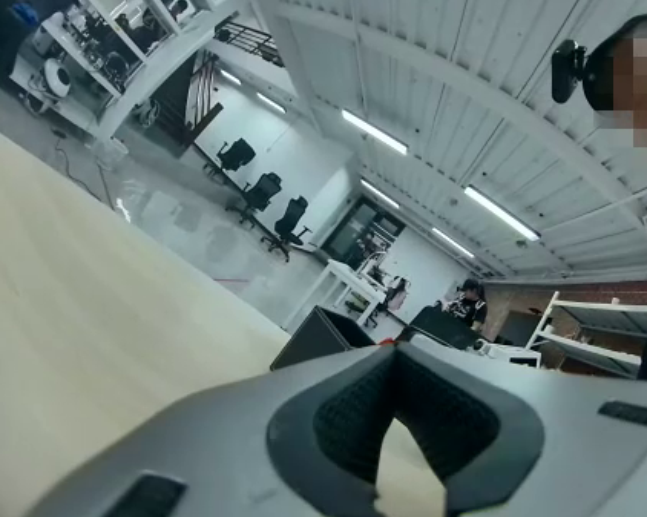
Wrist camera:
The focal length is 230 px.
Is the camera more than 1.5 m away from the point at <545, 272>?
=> yep
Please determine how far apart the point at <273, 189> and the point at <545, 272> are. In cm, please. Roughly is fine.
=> 585 cm
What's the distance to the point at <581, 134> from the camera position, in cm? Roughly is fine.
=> 97 cm
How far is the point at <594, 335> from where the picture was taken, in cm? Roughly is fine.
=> 156 cm
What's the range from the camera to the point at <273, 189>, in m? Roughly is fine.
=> 4.84 m
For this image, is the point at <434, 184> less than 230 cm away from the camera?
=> nope
